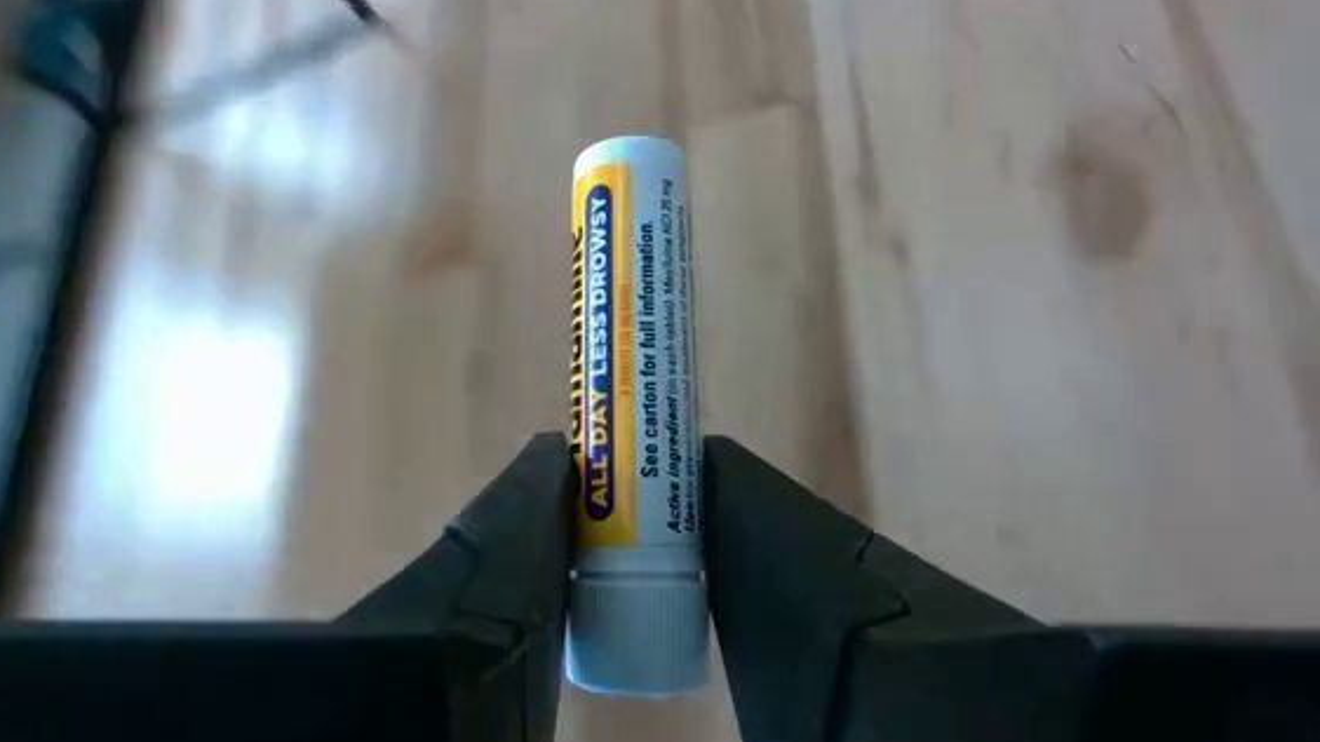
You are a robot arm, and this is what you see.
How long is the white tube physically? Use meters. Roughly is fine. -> 0.08 m.
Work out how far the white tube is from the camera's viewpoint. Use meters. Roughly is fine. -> Around 0.09 m.
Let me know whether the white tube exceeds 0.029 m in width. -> Nope
